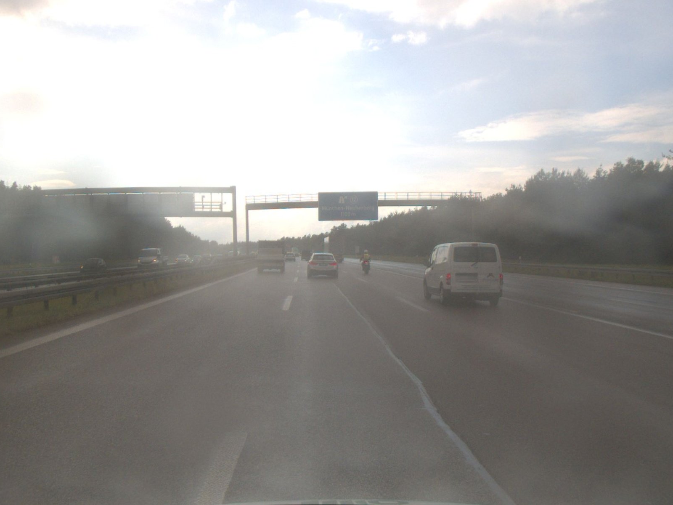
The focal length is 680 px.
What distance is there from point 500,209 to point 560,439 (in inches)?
534

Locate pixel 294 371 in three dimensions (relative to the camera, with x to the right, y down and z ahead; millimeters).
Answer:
(-538, 1456, 8692)

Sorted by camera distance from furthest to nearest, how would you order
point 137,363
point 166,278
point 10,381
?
point 166,278 → point 137,363 → point 10,381

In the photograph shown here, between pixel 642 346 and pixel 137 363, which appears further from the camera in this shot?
pixel 642 346

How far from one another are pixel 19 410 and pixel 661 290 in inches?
1078

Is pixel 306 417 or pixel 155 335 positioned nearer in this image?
pixel 306 417

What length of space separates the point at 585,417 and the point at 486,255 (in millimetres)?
12795

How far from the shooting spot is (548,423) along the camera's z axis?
20.5 feet

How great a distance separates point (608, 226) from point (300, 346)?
2899 inches

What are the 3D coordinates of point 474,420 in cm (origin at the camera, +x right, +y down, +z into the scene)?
(126, 147, 627)

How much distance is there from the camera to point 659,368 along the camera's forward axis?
30.0 ft

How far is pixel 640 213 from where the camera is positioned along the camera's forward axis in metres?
68.5

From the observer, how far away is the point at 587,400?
715cm

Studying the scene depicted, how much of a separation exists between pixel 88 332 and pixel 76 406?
6210mm

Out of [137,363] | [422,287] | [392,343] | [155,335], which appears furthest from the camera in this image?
[422,287]

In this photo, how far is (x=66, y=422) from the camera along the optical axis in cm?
598

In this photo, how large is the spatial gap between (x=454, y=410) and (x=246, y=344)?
16.5 feet

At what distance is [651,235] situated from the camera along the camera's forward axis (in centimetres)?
6818

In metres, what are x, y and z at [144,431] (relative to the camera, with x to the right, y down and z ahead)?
(-1.66, 1.47, 5.83)

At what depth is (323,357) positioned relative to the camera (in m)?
9.91

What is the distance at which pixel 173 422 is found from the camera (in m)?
6.14

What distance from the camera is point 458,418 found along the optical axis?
21.0ft
